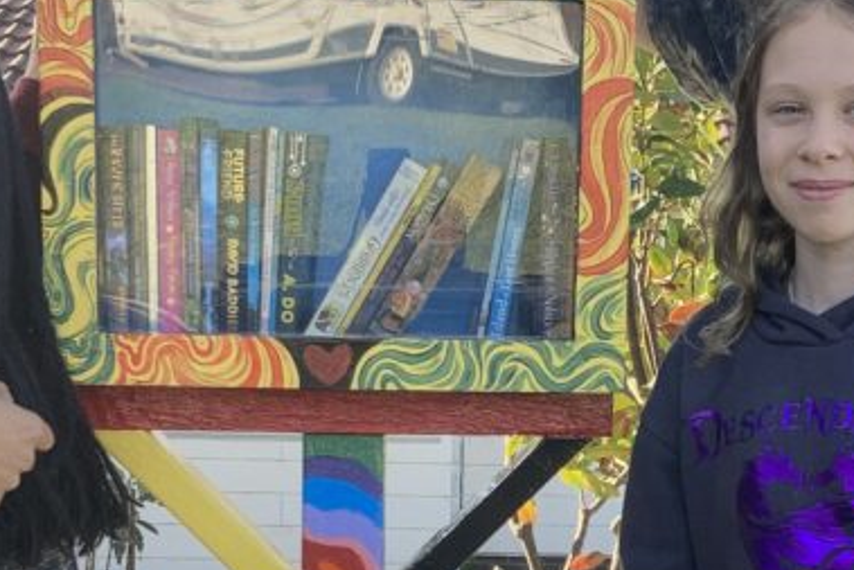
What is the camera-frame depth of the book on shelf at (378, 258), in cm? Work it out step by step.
Edges: (422, 163), (323, 337)
Actual span parallel to the image plane ≈ 24.7 cm
Span in the image = √((422 - 323)² + (337 - 163)²) = 200 px
Focal length ≈ 1970 px
Depth = focal length × actual span / span in the image = 1970 × 24.7 / 200 = 243.3 cm
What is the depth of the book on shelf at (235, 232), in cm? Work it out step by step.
Edges: (234, 131), (232, 333)
Actual span parallel to the image plane ≈ 24.7 cm
Span in the image = √((234 - 232)² + (333 - 131)²) = 202 px
Depth = focal length × actual span / span in the image = 1970 × 24.7 / 202 = 240.9 cm
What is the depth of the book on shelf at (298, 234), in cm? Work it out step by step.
Edges: (303, 132), (292, 336)
Actual span parallel to the image plane ≈ 25.0 cm
Span in the image = √((303 - 292)² + (336 - 132)²) = 204 px
Depth = focal length × actual span / span in the image = 1970 × 25.0 / 204 = 241.4 cm
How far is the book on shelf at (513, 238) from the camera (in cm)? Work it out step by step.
Edges: (527, 137), (492, 338)
Actual span parallel to the image plane ≈ 25.4 cm
Span in the image = √((527 - 492)² + (338 - 137)²) = 204 px
Depth = focal length × actual span / span in the image = 1970 × 25.4 / 204 = 245.3 cm
